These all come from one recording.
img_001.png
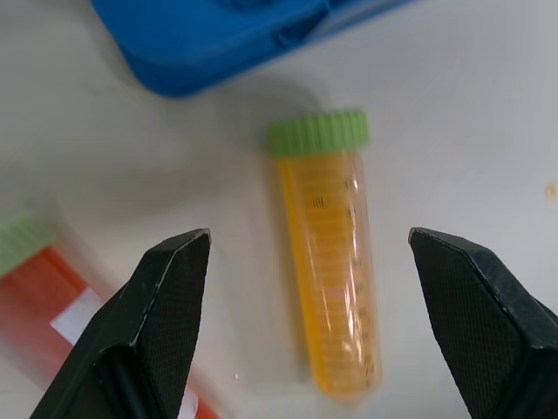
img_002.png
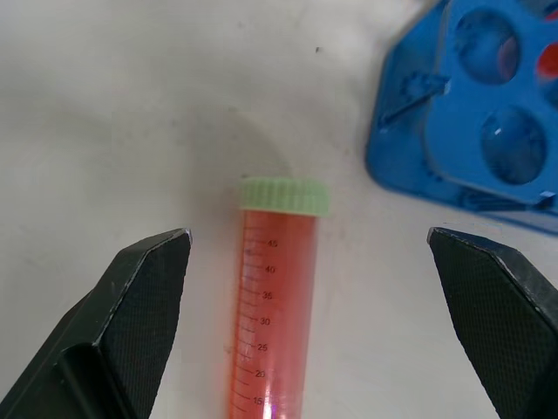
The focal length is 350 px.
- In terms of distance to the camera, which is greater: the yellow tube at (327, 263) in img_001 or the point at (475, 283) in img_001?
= yellow tube at (327, 263) in img_001
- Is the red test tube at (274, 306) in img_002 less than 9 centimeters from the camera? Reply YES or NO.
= NO
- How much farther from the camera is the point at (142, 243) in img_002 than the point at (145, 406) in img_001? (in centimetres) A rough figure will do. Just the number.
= 2
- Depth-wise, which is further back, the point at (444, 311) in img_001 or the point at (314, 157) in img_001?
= point at (314, 157) in img_001
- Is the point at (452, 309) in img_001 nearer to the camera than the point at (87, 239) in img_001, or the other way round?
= point at (452, 309) in img_001
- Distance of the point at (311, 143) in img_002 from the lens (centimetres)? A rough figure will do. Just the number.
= 16
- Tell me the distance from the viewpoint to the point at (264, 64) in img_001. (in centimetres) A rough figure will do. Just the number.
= 13
